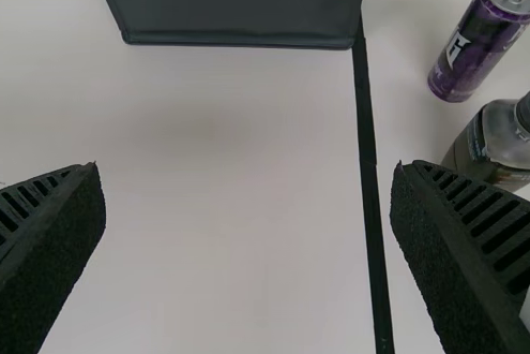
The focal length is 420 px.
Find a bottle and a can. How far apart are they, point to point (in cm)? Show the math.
Bottle: pixel (509, 146), depth ~ 34.1 cm
Can: pixel (506, 4), depth ~ 37.8 cm
Difference across the image ~ 13.0 cm
Depth difference = 37.8 - 34.1 = 3.7 cm
Straight-line distance = sqrt(difference across the image**2 + depth difference**2) = sqrt(13.0**2 + 3.7**2) = 13.5 cm
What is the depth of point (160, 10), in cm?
47.7
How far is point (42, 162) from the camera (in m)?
0.46
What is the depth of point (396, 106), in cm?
50.2
